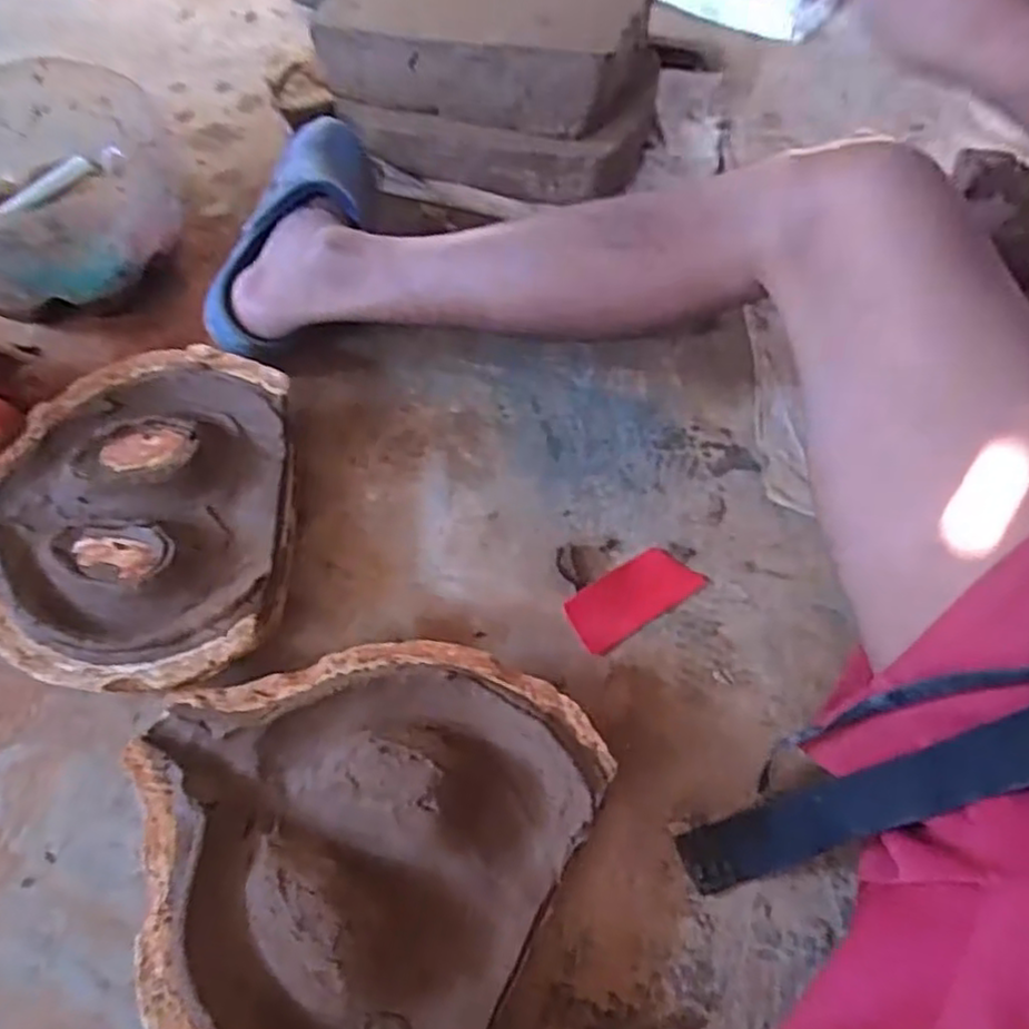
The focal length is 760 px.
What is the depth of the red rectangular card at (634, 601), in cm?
56.8
